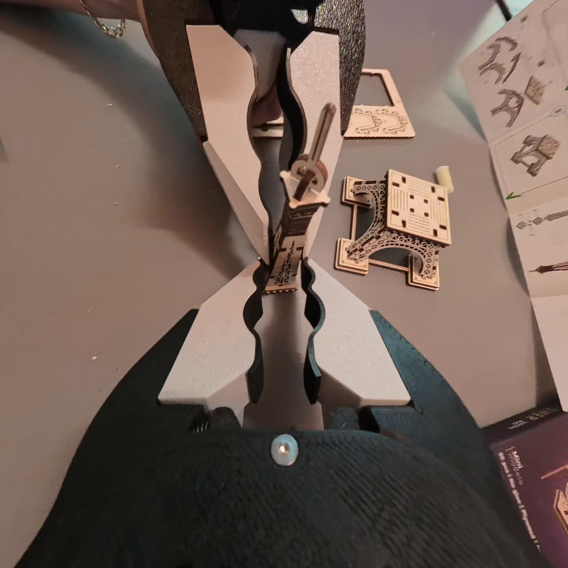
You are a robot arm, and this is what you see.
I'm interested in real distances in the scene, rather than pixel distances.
* **pixel (511, 460) distance from pixel (196, 68):** 25.9 cm
* **pixel (31, 57) distance from pixel (269, 328):** 28.1 cm
* **pixel (34, 446) distance from pixel (123, 221):** 13.1 cm
* **pixel (34, 446) depth estimate:** 11.9 cm
